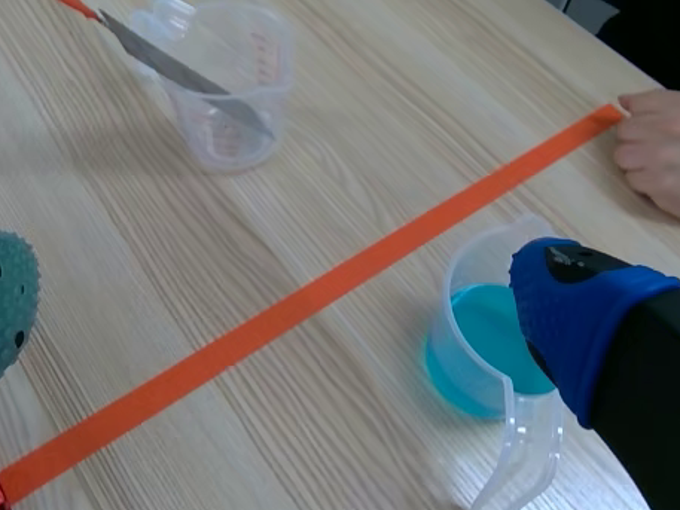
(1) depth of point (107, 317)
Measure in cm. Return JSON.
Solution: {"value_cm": 36.2}
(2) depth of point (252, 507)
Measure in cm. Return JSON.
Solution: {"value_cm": 31.5}
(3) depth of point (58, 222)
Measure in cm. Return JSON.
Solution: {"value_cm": 39.3}
